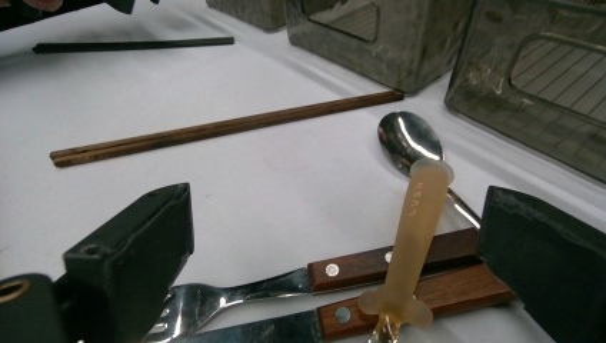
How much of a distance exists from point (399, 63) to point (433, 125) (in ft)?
0.160

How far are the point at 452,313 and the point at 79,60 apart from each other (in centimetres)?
40.6

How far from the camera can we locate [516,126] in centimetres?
17.6

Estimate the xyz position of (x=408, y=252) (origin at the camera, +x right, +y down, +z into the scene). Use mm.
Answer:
(43, 32, 124)

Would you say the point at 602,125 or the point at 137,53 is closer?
the point at 602,125

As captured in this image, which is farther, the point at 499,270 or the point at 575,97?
the point at 575,97

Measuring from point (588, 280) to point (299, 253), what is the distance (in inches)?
4.17

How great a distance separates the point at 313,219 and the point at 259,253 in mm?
32

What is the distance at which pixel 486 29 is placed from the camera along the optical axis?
16.3cm

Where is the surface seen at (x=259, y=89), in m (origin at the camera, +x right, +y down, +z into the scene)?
(-0.034, -0.068, 0.251)

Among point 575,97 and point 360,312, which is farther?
point 575,97

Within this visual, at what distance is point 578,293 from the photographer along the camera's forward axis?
6.2 cm

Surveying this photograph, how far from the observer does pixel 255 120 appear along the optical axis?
21.6 centimetres

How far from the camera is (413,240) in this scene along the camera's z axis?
127mm

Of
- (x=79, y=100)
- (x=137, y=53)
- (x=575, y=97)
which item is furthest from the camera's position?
(x=137, y=53)

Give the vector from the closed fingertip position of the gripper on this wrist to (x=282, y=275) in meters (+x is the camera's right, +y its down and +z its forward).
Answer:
(-0.018, 0.038, 0.027)

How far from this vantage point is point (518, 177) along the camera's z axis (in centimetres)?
16.4

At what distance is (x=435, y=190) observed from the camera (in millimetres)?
140

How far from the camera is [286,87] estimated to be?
0.812ft

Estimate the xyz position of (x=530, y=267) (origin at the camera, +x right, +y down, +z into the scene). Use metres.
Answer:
(0.054, 0.023, 0.073)

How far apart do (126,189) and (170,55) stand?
182 mm

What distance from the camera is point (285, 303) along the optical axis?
0.133 metres

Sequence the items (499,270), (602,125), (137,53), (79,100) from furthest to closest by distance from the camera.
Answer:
(137,53)
(79,100)
(602,125)
(499,270)

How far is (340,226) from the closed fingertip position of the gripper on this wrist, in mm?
48

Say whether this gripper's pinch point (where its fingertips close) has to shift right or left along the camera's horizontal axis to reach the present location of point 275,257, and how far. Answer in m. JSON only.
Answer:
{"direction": "left", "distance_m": 0.022}

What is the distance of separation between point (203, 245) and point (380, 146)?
11.4 centimetres

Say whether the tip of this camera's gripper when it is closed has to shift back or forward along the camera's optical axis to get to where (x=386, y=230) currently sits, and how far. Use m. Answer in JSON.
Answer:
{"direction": "forward", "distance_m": 0.038}
